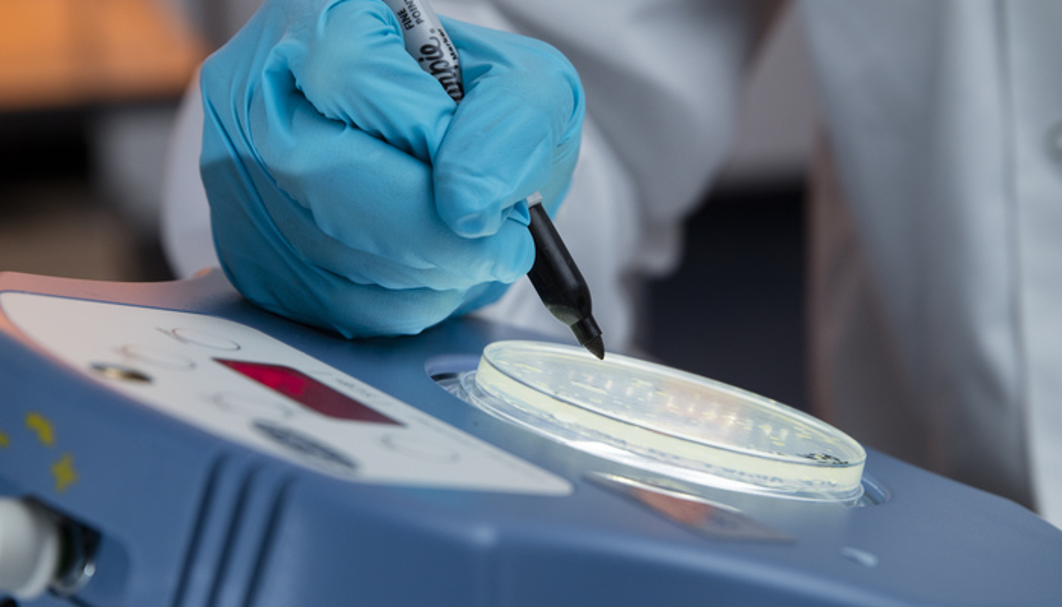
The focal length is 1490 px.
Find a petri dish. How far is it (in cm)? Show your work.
Position in the image: (665, 421)
Endpoints: (465, 375), (862, 472)
Span in pixels = sqrt((862 - 465)^2 + (472 - 375)^2) = 409 px
Physical span: about 9.2 cm
Depth = focal length * physical span / span in pixels = 1490 * 9.2 / 409 = 33.5 cm
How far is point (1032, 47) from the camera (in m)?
0.44
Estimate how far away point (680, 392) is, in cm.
36.1
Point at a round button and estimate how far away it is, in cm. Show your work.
Position in the image: (158, 357)
Endpoints: (119, 349), (194, 366)
Span in pixels = sqrt((194 - 119)^2 + (366 - 349)^2) = 77 px
Physical span: about 1.6 cm
Depth = focal length * physical span / span in pixels = 1490 * 1.6 / 77 = 31.0 cm
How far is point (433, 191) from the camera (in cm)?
33.7
